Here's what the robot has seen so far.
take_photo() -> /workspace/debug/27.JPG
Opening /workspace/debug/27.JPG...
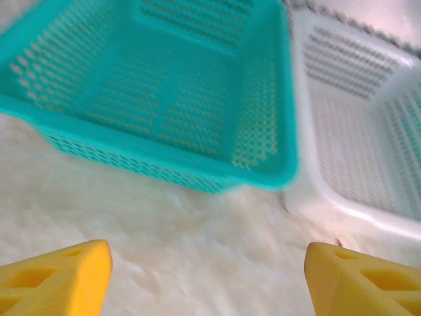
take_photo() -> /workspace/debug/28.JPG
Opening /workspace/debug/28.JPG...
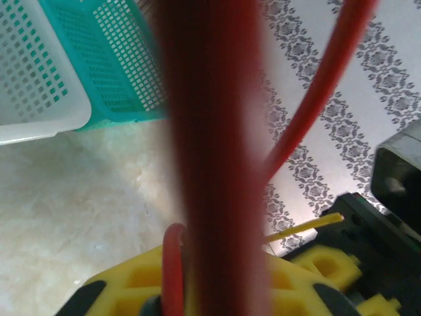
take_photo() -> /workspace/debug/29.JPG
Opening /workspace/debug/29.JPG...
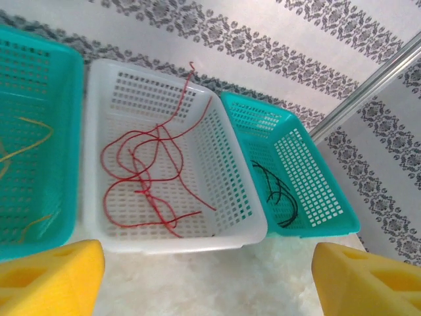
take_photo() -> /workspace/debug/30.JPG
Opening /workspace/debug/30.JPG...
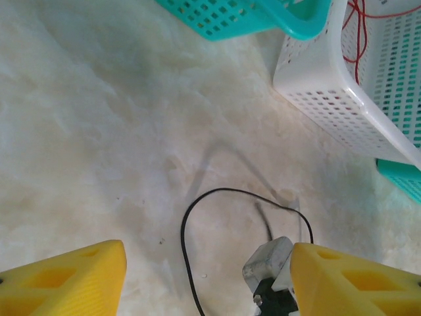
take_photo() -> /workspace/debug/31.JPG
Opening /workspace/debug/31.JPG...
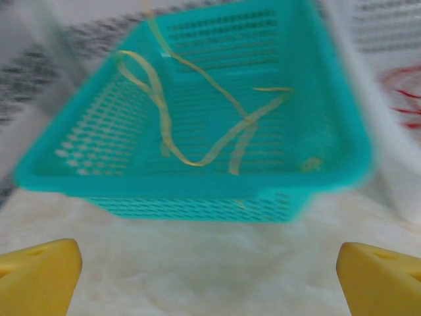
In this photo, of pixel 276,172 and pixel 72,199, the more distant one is pixel 72,199.
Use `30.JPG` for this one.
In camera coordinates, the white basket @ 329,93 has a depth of 24.4 centimeters.
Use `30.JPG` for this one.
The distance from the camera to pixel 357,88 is 21.1 centimeters.
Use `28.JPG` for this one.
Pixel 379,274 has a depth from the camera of 12.7 centimeters.
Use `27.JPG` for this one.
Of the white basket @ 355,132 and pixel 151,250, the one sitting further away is the white basket @ 355,132.
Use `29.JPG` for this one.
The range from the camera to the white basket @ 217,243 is 33.6 centimeters.
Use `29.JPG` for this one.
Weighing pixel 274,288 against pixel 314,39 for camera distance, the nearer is pixel 274,288.
